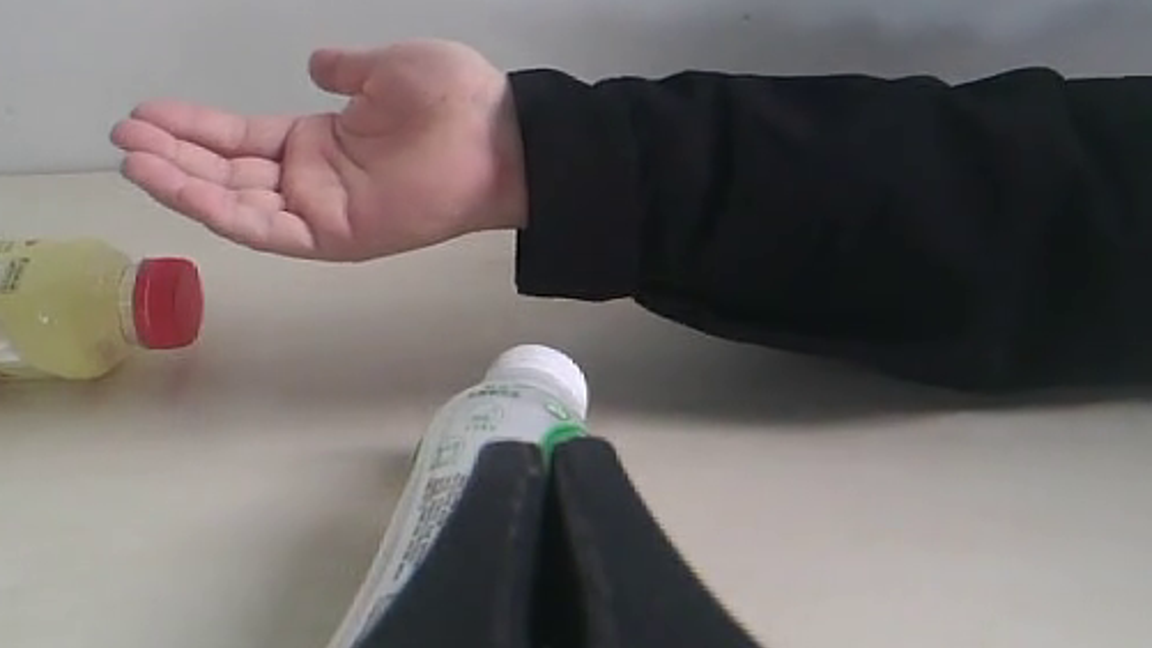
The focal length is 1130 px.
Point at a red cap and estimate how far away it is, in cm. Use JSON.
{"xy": [171, 288], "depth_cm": 49.6}
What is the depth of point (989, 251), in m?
0.396
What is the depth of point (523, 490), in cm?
10.3
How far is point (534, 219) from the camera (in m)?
0.396
